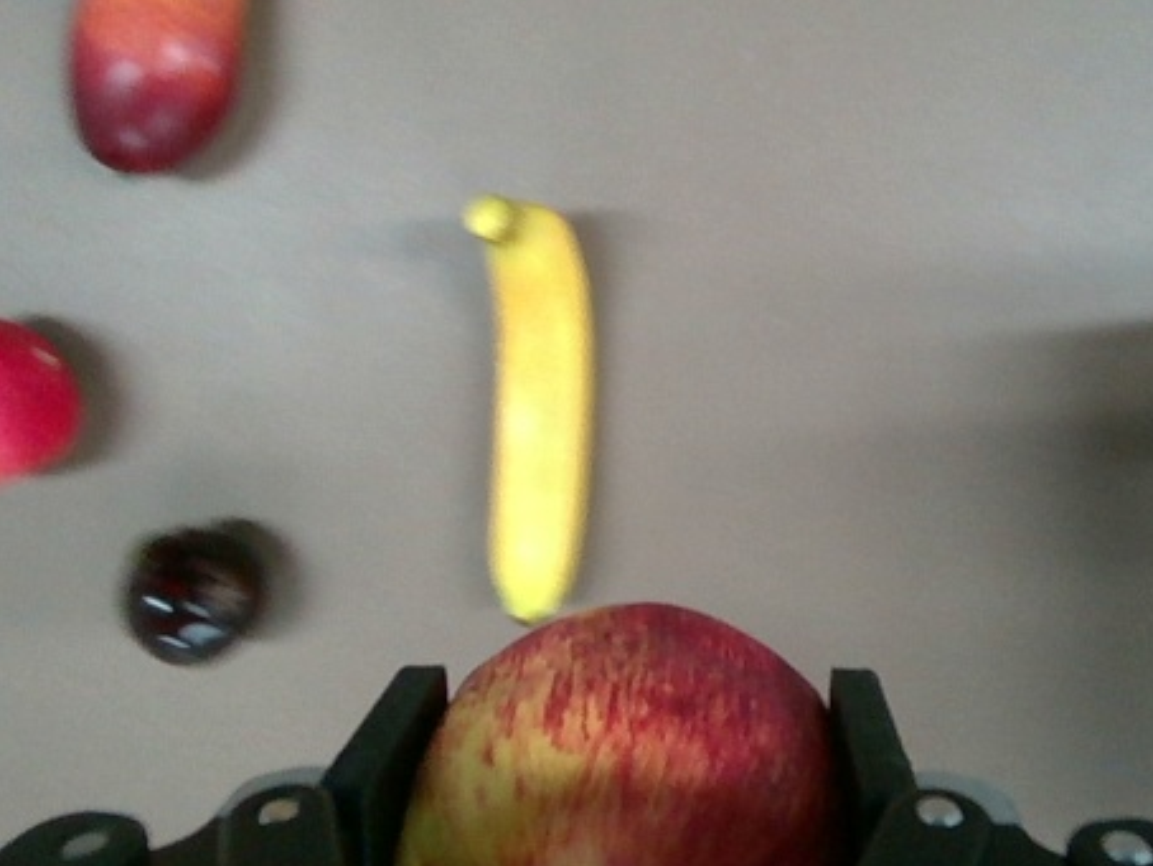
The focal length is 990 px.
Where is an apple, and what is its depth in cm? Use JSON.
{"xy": [628, 808], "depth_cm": 12.6}
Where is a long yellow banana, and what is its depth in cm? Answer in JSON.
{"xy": [532, 250], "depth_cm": 39.3}
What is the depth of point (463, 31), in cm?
44.7
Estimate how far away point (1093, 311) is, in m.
0.469
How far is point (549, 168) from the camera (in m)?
0.456
